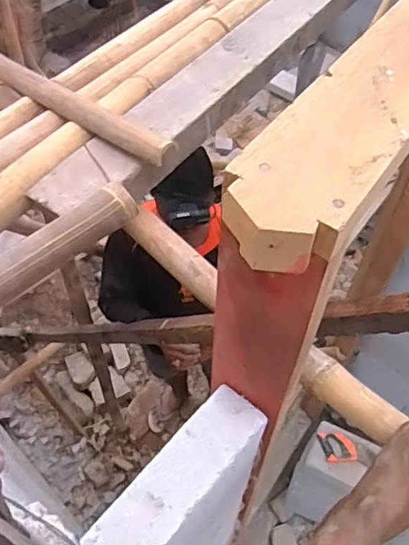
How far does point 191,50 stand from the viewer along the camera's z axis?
1.048m

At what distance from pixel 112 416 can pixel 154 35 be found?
6.117ft

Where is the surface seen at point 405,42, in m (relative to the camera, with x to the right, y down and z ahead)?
(0.205, -0.233, 0.518)

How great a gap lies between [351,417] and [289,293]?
316 mm

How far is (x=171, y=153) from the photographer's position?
837 mm

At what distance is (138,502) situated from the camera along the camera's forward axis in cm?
60.2

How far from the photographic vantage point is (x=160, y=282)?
1617 mm

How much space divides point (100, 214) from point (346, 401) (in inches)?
16.47

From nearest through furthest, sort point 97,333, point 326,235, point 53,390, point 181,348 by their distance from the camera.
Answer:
point 326,235 < point 97,333 < point 181,348 < point 53,390

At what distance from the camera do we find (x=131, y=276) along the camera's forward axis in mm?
1628

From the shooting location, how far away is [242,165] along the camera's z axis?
412 millimetres

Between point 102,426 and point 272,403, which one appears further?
point 102,426

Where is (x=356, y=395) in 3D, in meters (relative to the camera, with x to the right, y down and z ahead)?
(0.206, 0.166, 0.695)

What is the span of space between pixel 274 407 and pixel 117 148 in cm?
48.1

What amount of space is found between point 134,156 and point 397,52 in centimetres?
45.8

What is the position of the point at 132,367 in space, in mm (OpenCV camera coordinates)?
(-349, 475, 2670)

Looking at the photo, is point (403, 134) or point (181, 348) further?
point (181, 348)

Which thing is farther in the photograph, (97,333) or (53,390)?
(53,390)

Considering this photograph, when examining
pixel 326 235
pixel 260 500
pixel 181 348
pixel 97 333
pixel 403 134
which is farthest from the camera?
pixel 260 500

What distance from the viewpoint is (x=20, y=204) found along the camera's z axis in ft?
2.760

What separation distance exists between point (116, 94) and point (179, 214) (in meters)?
0.411

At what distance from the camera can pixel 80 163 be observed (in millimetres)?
872

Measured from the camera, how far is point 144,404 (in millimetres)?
2558
